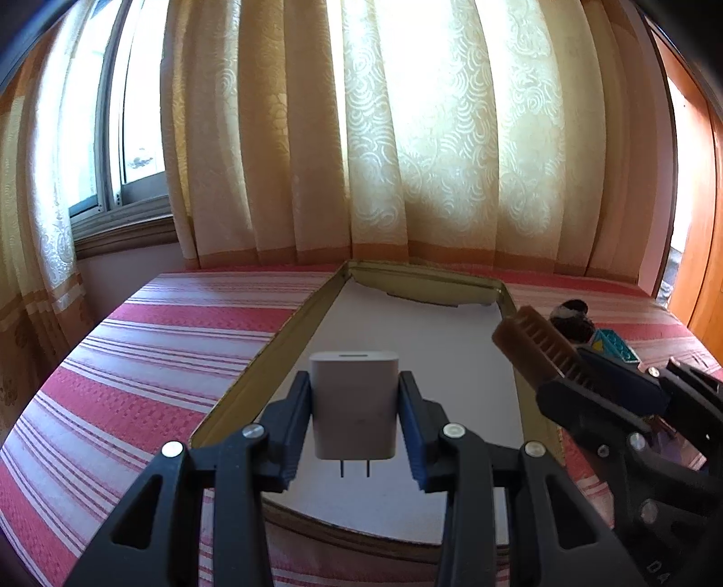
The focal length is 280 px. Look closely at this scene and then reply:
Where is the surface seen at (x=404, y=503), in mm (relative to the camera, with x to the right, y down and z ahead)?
(29, 112, 129)

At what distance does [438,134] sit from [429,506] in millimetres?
456

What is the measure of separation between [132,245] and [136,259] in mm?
36

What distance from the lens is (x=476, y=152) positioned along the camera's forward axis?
1.113 feet

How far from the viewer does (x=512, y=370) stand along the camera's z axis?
22.1 cm

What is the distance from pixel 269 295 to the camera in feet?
1.22

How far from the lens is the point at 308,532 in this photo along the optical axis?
0.344 ft

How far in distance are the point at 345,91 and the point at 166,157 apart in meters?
0.32

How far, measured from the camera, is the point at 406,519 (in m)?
0.12

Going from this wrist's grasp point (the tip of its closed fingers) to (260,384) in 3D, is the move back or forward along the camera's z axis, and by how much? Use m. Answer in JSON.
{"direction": "forward", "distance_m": 0.052}

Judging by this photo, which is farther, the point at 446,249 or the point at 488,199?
the point at 446,249

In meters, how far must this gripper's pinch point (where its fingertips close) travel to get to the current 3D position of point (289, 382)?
0.10

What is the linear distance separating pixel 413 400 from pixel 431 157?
41.1 cm

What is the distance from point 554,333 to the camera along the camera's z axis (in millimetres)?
100

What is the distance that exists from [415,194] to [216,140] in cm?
33.6

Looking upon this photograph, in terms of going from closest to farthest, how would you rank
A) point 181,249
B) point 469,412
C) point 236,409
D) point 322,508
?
1. point 322,508
2. point 236,409
3. point 469,412
4. point 181,249

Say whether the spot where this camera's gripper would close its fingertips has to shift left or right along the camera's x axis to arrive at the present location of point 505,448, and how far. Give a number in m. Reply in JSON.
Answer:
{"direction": "right", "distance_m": 0.048}

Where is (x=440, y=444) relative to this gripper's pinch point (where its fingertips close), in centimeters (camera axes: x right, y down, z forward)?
(2.6, 0.6, -5.7)

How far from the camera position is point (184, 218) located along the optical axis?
16.34 inches

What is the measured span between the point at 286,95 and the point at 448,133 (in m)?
0.25

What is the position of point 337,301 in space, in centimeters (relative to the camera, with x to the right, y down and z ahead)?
(-1.9, -0.8, 31.8)

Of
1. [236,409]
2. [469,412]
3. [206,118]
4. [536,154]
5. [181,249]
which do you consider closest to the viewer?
[236,409]

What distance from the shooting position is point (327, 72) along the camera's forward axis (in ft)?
0.93

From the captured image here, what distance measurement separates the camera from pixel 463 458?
0.209 feet

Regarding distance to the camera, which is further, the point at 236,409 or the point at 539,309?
the point at 539,309

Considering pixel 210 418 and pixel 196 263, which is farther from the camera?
pixel 196 263

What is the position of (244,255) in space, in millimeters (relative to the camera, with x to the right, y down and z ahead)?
(-191, -94, 453)
